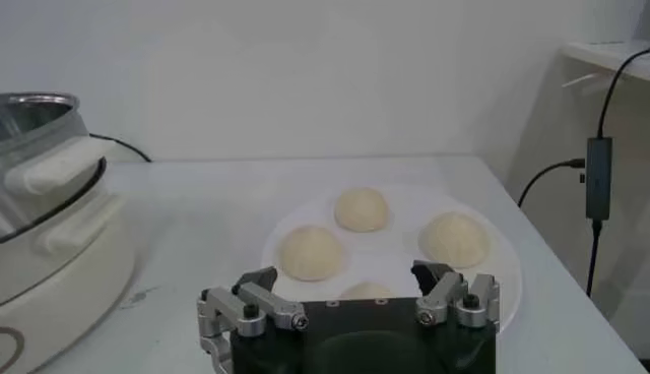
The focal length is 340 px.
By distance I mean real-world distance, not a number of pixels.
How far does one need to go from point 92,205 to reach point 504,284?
462 mm

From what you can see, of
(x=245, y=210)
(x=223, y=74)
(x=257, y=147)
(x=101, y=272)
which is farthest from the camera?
(x=257, y=147)

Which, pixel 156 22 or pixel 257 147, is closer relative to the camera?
pixel 156 22

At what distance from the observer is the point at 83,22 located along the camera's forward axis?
0.61m

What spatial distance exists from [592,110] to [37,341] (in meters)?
0.82

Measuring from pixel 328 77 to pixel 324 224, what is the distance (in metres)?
0.30

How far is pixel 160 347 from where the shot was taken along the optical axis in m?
0.35

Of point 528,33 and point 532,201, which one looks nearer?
point 528,33

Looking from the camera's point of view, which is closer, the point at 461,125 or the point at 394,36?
the point at 394,36

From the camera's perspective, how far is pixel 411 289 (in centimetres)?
39.3

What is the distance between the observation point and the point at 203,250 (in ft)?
1.59

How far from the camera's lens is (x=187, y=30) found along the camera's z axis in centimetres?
60.7

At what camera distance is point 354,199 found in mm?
531

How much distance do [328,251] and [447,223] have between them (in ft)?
0.53

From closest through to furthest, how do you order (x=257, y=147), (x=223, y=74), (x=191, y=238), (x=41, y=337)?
(x=41, y=337)
(x=191, y=238)
(x=223, y=74)
(x=257, y=147)

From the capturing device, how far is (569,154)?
2.002 ft

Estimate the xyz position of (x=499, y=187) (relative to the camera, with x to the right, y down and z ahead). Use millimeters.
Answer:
(307, -10, 596)

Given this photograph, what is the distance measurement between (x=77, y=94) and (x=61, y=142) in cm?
47.0

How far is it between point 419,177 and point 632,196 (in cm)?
33.5

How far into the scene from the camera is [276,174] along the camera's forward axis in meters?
0.68

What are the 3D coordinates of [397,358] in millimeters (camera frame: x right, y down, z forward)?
(26, 61, 123)

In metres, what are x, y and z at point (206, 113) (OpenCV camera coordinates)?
(-0.251, -0.165, 0.692)

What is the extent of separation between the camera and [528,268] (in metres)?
0.42
